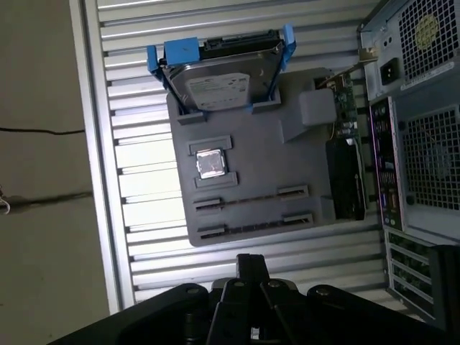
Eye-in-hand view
Query: Tell me if the square processor chip near (210, 159) is wider than 0.06 m. Format: JSON
Result: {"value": false}
Query: the depth at the square processor chip near (210, 159), in meters? Format: JSON
Result: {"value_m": 0.360}
